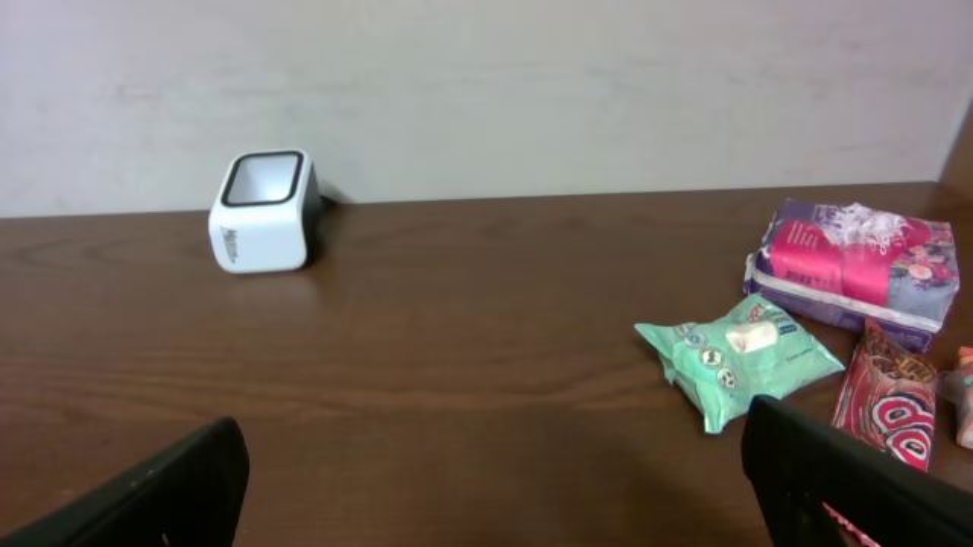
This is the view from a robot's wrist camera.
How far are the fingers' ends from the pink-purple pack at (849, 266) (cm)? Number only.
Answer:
38
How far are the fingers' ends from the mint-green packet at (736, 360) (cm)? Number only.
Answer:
26
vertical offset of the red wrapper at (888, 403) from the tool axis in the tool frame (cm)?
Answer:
down 12
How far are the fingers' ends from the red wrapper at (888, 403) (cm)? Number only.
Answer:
31
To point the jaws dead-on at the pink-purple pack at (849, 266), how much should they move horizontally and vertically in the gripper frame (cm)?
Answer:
right 27, down 7
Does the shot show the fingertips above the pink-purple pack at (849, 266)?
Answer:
no
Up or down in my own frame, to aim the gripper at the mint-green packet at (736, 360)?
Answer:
down
